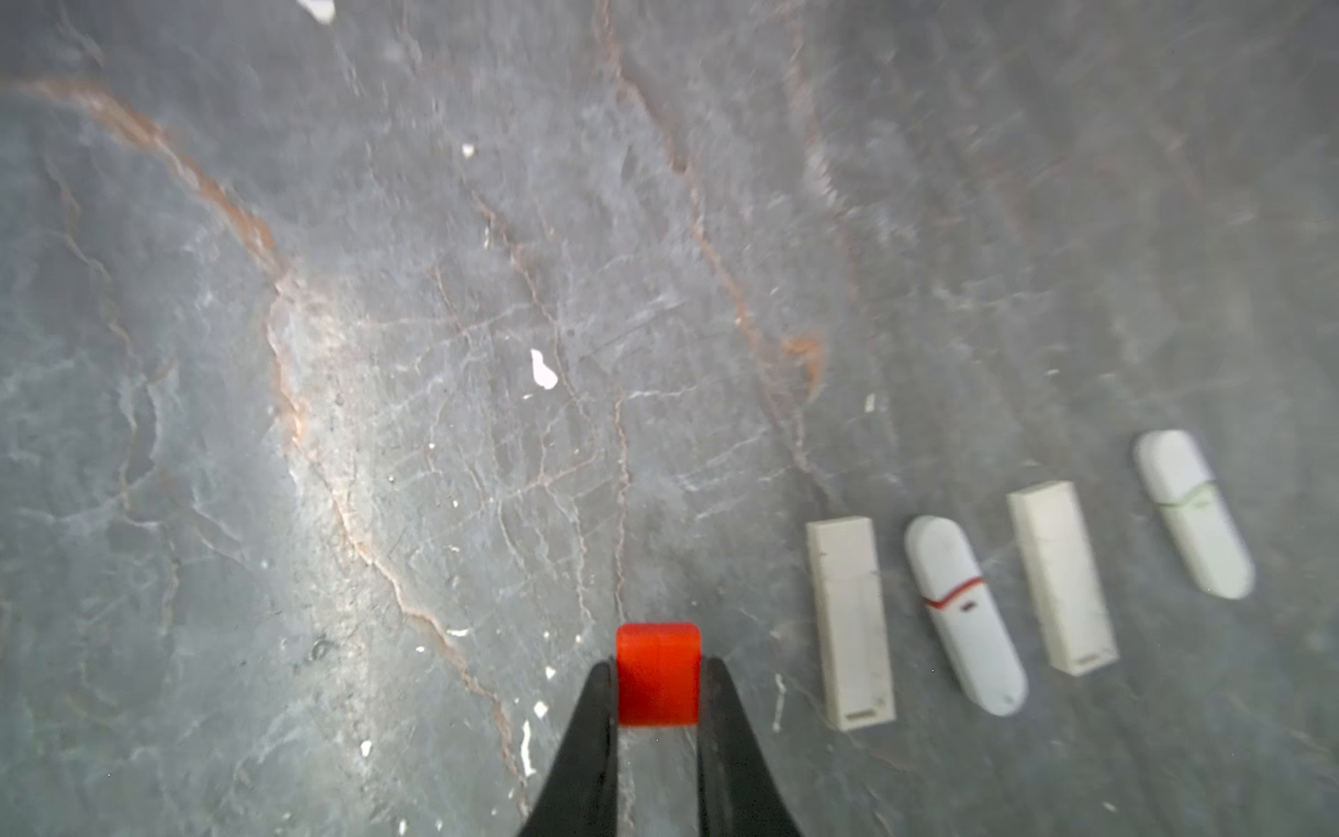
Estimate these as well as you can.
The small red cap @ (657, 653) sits 9 cm from the camera.
